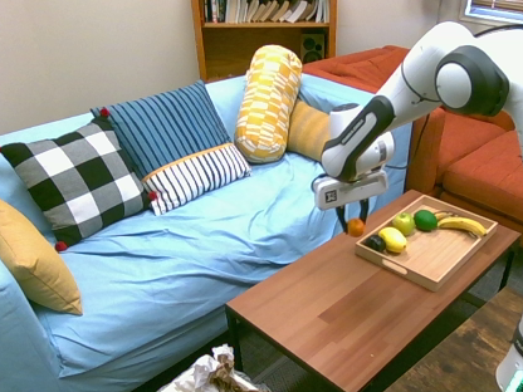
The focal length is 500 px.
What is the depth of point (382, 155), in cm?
111.6
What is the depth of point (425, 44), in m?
0.864
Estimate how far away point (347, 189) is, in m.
1.267
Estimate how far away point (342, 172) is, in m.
1.075
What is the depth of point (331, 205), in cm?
127.1
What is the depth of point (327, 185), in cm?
123.7
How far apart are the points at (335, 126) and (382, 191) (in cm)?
24.0
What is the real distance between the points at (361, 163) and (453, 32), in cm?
33.2
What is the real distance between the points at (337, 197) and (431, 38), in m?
0.499
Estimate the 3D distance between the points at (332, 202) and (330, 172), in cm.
17.8
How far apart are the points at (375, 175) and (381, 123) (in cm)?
31.0
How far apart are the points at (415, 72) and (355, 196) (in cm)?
44.4
